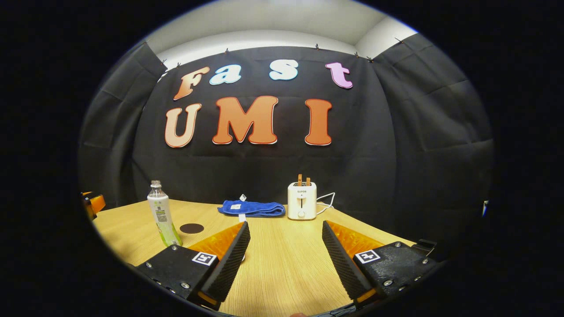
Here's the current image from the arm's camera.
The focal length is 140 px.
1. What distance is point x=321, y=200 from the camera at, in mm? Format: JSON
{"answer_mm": 863}
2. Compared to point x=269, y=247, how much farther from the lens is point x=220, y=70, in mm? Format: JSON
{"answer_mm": 446}
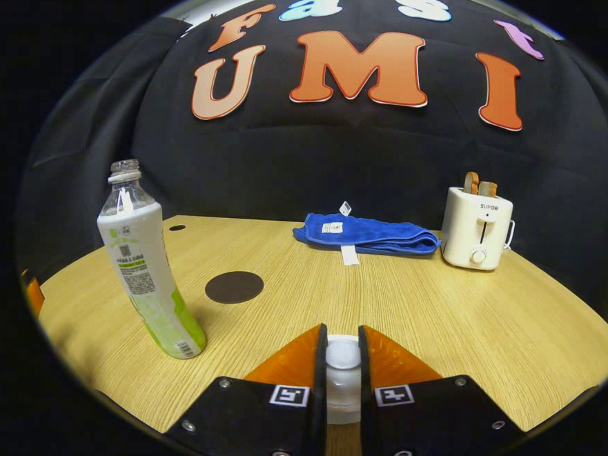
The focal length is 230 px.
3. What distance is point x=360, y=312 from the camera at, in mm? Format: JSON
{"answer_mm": 267}
